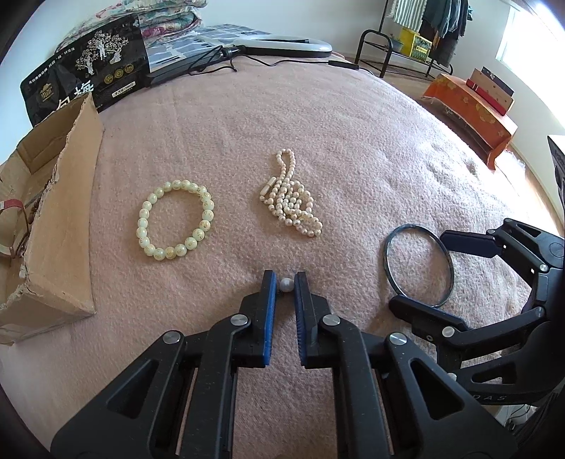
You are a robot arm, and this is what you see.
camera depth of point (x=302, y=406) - 8.3 cm
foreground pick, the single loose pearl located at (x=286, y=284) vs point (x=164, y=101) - the single loose pearl located at (x=286, y=284)
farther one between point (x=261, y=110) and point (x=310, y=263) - point (x=261, y=110)
